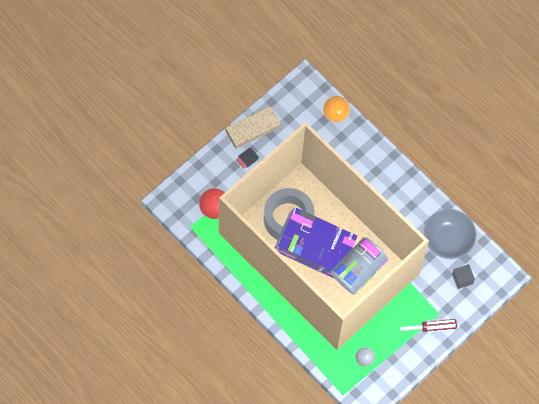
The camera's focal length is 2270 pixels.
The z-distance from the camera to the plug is 17 feet.
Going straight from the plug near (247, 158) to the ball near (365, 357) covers 2 feet.
